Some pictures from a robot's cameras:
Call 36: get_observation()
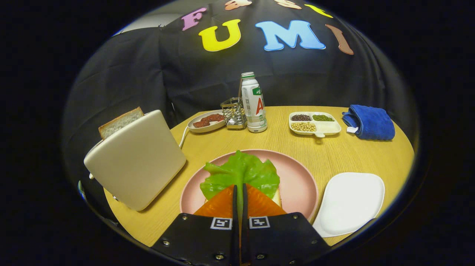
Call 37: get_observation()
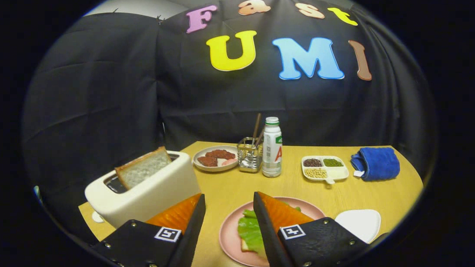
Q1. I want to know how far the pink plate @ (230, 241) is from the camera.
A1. 191 millimetres.

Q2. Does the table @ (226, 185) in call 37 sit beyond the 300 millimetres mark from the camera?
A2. yes

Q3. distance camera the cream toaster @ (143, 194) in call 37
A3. It's 149 millimetres away.

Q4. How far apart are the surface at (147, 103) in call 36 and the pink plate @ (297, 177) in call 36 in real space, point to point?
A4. Estimated: 1104 millimetres.

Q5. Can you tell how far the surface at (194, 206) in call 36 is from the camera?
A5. That's 157 millimetres.

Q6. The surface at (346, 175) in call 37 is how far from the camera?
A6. 332 millimetres.

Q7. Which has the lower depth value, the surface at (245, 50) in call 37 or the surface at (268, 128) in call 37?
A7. The surface at (268, 128) in call 37 is closest.

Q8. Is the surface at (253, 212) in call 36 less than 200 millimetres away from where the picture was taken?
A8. yes

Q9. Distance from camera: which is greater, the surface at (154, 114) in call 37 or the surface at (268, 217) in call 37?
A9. The surface at (154, 114) in call 37.

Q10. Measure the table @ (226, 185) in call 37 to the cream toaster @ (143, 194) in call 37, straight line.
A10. Best guess: 300 millimetres.

